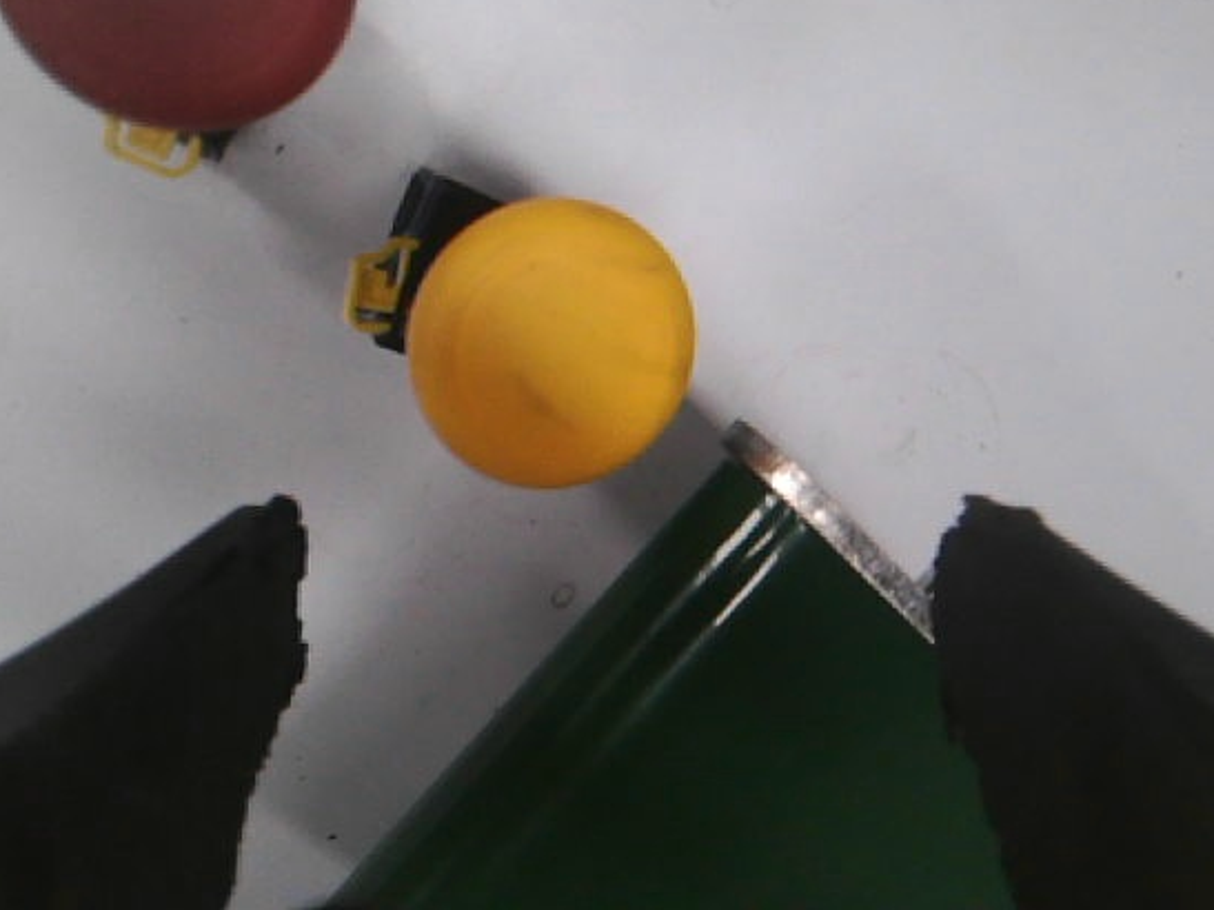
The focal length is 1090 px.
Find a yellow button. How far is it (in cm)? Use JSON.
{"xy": [551, 338], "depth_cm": 14.0}
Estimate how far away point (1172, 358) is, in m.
0.269
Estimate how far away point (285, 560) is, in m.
0.110
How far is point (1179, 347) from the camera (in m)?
0.269
